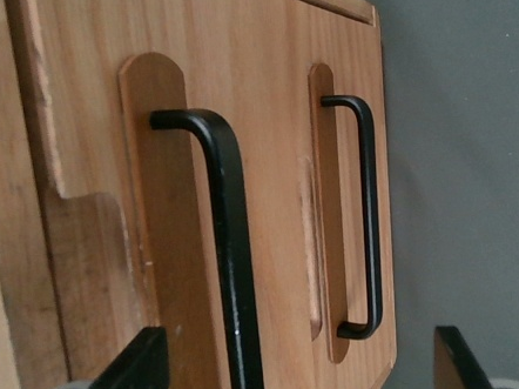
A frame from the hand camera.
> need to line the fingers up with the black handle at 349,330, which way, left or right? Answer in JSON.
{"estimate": "right"}
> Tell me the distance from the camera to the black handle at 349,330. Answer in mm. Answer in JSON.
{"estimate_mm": 317}
